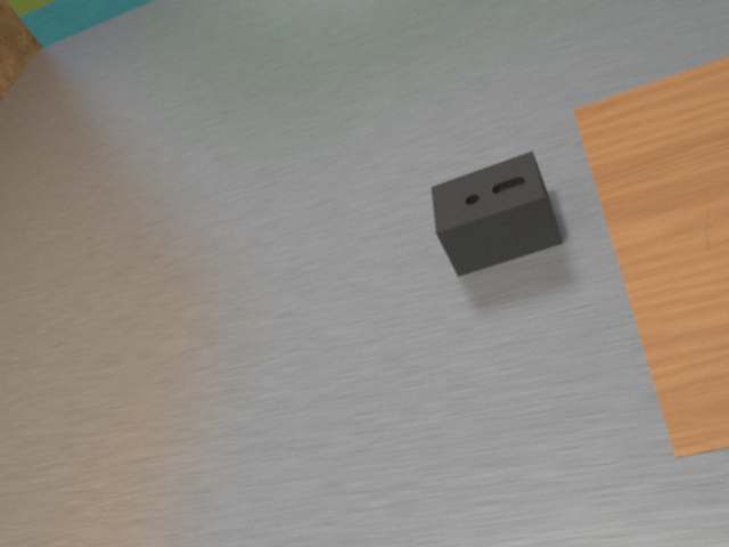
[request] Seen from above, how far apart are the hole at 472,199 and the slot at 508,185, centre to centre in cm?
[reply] 2.3cm
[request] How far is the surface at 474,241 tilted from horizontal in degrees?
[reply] 90°
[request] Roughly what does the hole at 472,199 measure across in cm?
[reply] 0.9cm
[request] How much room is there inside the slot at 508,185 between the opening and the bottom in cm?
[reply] 0.6cm
